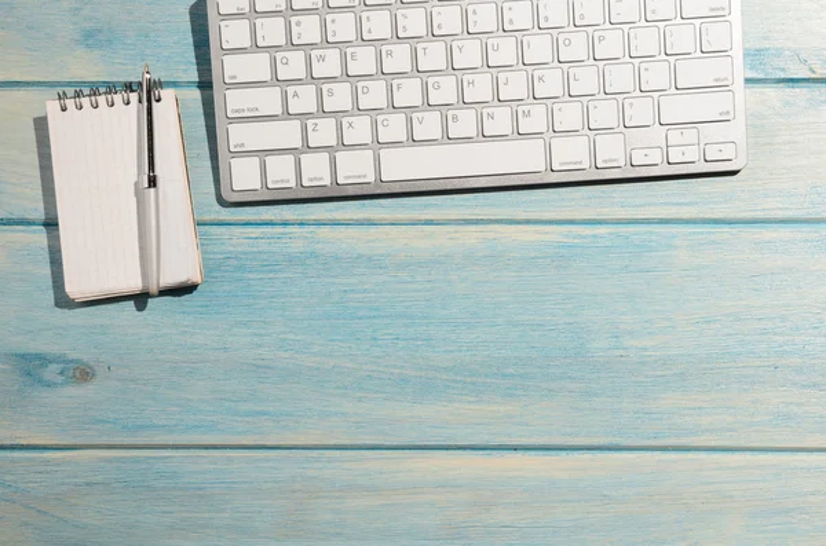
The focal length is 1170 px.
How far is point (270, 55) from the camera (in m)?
0.638
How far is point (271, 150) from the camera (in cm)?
64.0
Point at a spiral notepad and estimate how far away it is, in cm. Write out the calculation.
Position in the image: (116, 190)
Edge pixels: (102, 91), (135, 292)
Size in the image = √((135 - 102)² + (292 - 91)²) = 204 px
Physical size ≈ 11.3 cm
Depth = focal length · physical size / size in the image = 1170 · 11.3 / 204 = 64.8 cm
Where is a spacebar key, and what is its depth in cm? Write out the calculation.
Position in the image: (463, 160)
Edge pixels: (379, 165), (544, 154)
Size in the image = √((544 - 379)² + (165 - 154)²) = 165 px
Physical size ≈ 9.0 cm
Depth = focal length · physical size / size in the image = 1170 · 9.0 / 165 = 63.8 cm
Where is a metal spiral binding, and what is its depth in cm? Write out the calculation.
Position in the image: (109, 95)
Edge pixels: (58, 101), (163, 88)
Size in the image = √((163 - 58)² + (101 - 88)²) = 106 px
Physical size ≈ 5.8 cm
Depth = focal length · physical size / size in the image = 1170 · 5.8 / 106 = 64.0 cm
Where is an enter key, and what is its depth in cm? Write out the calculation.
Position in the image: (705, 73)
Edge pixels: (678, 76), (733, 69)
Size in the image = √((733 - 678)² + (76 - 69)²) = 55 px
Physical size ≈ 3.0 cm
Depth = focal length · physical size / size in the image = 1170 · 3.0 / 55 = 63.8 cm
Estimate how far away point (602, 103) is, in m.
0.633
